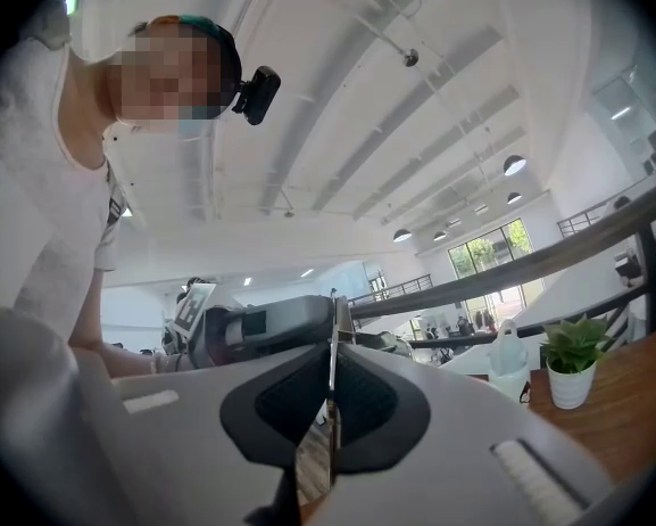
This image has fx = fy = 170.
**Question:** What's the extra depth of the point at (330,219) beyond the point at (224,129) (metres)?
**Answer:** ~3.29 m

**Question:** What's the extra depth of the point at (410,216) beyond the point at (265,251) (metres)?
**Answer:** ~1.38 m

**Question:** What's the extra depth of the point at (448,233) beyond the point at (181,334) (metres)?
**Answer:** ~5.25 m

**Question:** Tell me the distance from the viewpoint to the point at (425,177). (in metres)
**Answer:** ~4.00 m

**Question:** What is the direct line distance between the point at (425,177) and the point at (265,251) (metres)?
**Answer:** ~4.68 m

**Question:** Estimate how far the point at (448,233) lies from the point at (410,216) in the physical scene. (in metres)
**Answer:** ~1.57 m

